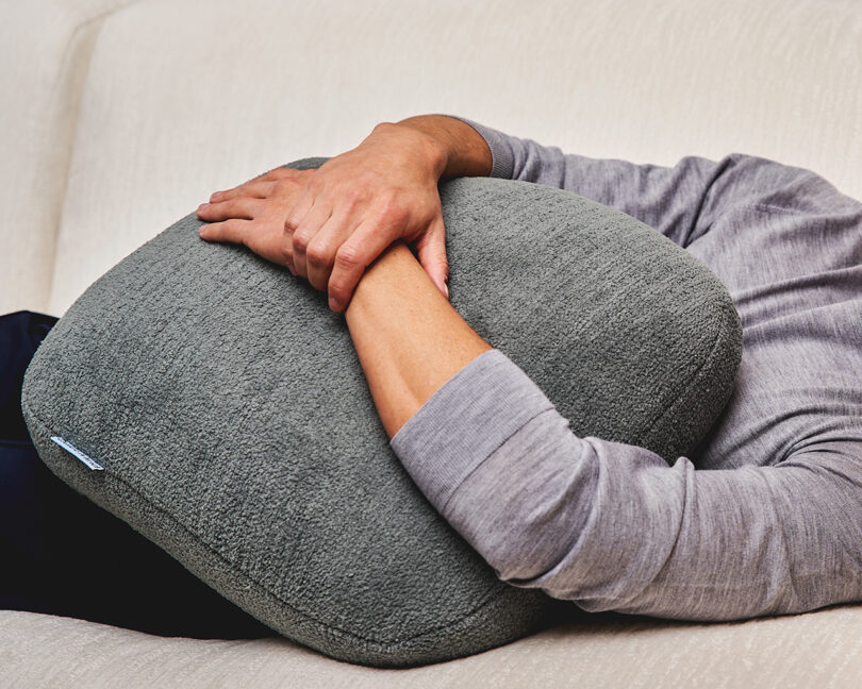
Please tell me the depth of the fuzzy gray pillow located at (310, 440) as seen from the camera.

It's roughly 0.789 m from the lens.

What's the distance to the white label tag located at (78, 453) from the camera position?

Roughly 0.831 m from the viewpoint.

What's the distance to the surface at (99, 430) from the camera position?

Approximately 0.828 m.

Depth of the rolled sleeve cuff located at (466, 423) from the viewer?

The camera is 0.765 m from the rolled sleeve cuff located at (466, 423).

Given 1.7 m, is the surface at (249, 408) nearer the camera than that?

Yes.

